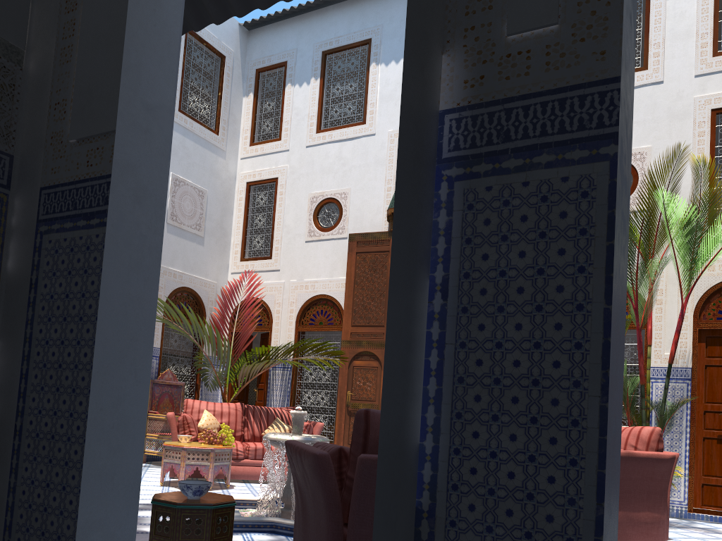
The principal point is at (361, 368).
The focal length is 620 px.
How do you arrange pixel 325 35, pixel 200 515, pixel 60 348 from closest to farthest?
1. pixel 60 348
2. pixel 200 515
3. pixel 325 35

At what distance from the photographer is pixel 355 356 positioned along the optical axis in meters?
6.36

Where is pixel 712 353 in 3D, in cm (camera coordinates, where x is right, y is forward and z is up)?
(279, 491, 11)

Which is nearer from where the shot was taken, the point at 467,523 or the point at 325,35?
the point at 467,523

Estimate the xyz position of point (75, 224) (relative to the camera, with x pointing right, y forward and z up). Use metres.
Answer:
(-0.71, 1.53, 0.36)

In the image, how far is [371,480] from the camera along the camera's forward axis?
172 cm

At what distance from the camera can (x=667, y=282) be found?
5.09 metres

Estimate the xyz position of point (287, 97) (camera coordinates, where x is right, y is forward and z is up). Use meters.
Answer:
(-0.86, 7.24, 3.17)

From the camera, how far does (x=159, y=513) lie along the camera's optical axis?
2.09 meters

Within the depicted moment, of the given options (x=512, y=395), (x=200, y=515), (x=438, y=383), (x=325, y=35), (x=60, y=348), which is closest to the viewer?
(x=512, y=395)

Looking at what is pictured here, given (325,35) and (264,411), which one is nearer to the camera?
(264,411)

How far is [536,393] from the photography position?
946mm

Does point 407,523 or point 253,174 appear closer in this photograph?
point 407,523

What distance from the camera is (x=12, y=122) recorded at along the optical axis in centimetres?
169

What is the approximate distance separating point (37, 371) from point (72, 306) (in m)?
0.20

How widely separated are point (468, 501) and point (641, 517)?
3.08 m

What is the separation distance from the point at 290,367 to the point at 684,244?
4072mm

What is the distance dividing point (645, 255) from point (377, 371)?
2803 millimetres

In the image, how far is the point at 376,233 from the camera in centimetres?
638

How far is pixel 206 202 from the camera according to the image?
7062mm

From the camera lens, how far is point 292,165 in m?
7.11

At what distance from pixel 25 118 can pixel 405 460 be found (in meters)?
1.49

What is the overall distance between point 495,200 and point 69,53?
4.19 feet
